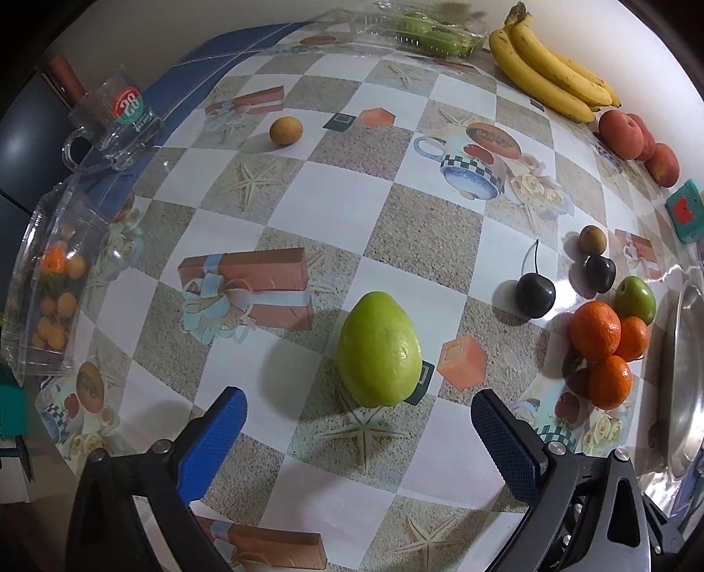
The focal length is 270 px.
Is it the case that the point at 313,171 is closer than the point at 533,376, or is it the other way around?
the point at 533,376

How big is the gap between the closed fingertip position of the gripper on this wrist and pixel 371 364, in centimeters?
2.2

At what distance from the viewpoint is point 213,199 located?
17.3cm

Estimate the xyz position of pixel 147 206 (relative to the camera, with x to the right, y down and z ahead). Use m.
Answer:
(-0.189, -0.094, 0.177)

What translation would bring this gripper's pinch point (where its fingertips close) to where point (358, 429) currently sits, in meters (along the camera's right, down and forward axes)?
(0.001, 0.030, 0.008)

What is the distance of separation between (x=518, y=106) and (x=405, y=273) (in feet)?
0.835

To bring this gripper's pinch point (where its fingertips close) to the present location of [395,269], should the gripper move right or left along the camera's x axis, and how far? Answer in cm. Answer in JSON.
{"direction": "right", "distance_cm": 2.3}

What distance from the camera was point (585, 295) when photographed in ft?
0.497

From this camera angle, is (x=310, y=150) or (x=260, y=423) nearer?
(x=260, y=423)

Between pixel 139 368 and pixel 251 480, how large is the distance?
114 mm

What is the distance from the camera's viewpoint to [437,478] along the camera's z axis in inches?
5.10

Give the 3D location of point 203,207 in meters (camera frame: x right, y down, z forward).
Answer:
(-0.117, -0.078, 0.172)

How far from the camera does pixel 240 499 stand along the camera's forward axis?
126mm

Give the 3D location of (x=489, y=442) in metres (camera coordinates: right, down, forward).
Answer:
(0.053, 0.053, 0.089)

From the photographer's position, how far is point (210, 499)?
125 millimetres

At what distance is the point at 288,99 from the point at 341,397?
264 millimetres

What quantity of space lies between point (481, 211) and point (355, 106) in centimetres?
14.6

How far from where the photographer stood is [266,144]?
18.5 cm

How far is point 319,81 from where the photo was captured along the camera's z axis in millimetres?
201

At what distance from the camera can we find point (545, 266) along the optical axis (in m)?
0.157

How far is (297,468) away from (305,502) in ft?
0.077

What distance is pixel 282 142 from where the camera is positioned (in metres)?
0.174

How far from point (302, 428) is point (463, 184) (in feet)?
0.638

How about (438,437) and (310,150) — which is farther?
(310,150)

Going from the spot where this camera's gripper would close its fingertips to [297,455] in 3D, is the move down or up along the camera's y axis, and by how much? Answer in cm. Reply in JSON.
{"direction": "down", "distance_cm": 4.7}
